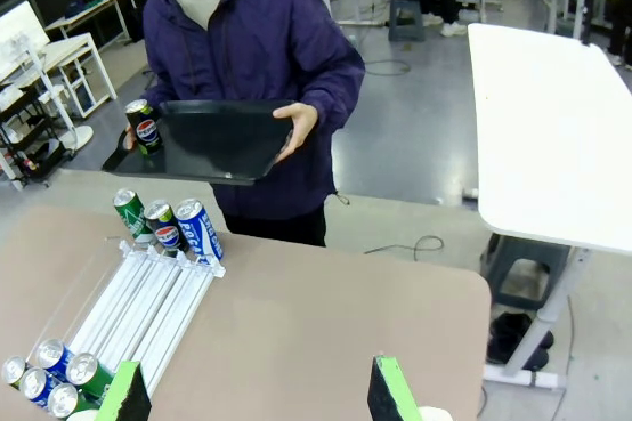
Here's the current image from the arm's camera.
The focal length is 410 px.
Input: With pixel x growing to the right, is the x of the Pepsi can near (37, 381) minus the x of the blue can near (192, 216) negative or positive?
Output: Negative.
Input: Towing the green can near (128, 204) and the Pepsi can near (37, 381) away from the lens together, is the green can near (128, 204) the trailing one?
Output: No.
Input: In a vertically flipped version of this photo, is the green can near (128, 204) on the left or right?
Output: Left.
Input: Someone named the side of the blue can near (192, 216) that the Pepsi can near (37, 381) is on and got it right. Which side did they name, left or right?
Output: Left.
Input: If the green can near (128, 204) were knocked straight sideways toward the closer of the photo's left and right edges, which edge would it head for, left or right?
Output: Left.
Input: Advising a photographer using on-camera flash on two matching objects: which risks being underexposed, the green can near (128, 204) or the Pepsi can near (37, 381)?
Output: The green can.
